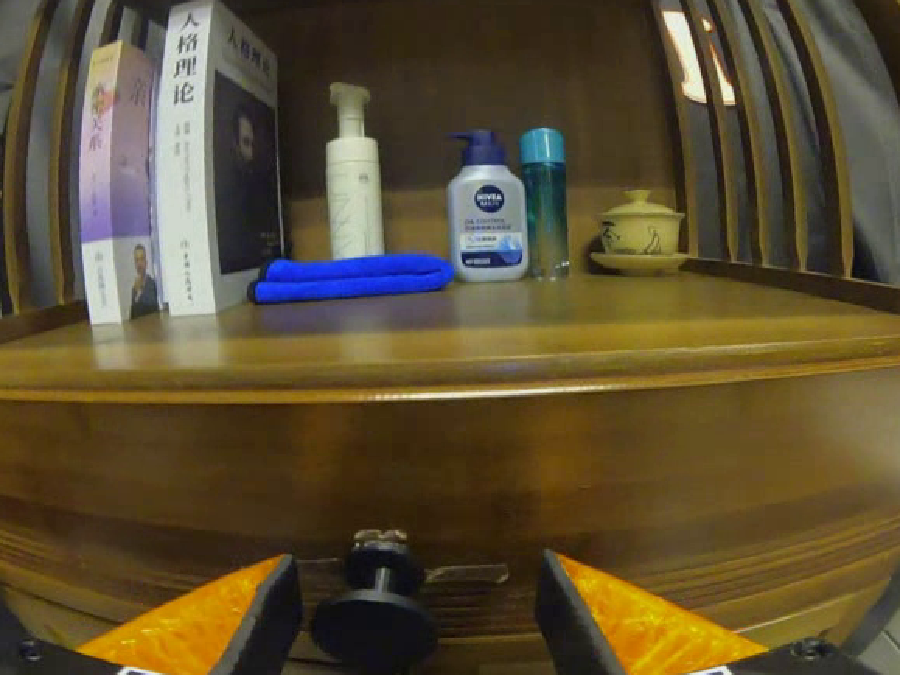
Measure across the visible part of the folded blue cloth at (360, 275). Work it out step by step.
Real size: about 13.2 cm
Opposite edges: (256, 283), (451, 269)
Size in the image = sqrt((451 - 256)^2 + (283 - 269)^2) = 196 px
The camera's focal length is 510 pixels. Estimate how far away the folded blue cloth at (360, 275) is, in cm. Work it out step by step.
Distance from the camera = focal length * real size / size in the image = 510 * 13.2 / 196 = 34.3 cm
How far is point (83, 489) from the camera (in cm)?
16.3
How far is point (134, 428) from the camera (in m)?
0.15
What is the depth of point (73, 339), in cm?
24.0
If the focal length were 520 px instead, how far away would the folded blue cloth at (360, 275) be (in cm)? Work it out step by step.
Distance from the camera = focal length * real size / size in the image = 520 * 13.2 / 196 = 35.0 cm
